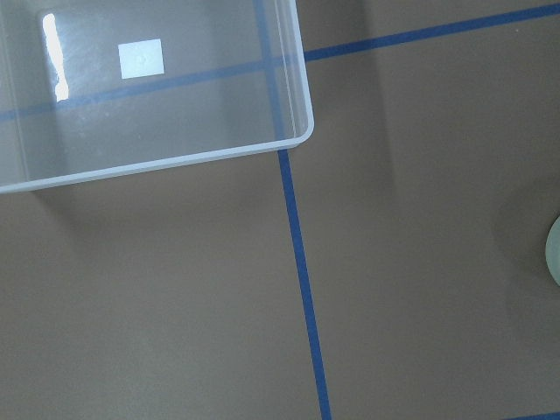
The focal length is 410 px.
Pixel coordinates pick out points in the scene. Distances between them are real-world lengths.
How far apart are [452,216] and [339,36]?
212 millimetres

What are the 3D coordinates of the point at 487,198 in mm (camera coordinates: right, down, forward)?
(205, -14, 402)

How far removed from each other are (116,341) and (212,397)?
11.8 cm

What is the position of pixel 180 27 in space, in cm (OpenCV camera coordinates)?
(-10.1, -18.8, 41.3)

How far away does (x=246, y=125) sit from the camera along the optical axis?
0.414m

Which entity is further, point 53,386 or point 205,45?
point 53,386

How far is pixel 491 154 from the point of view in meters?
0.400

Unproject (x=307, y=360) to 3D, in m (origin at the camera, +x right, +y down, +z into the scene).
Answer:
(0.028, 0.153, 0.421)

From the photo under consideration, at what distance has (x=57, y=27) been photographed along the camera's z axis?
0.424 m

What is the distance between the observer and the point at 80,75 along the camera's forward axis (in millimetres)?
424

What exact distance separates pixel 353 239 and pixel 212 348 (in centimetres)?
18.7

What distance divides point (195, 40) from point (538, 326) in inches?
17.64

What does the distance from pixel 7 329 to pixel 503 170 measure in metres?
0.546

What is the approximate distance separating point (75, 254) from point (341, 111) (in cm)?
31.6

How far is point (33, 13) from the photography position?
0.425 metres

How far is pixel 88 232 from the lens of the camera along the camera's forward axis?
43.1cm

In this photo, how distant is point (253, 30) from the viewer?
1.340ft

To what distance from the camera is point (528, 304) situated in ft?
1.324

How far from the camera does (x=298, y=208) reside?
41.5cm
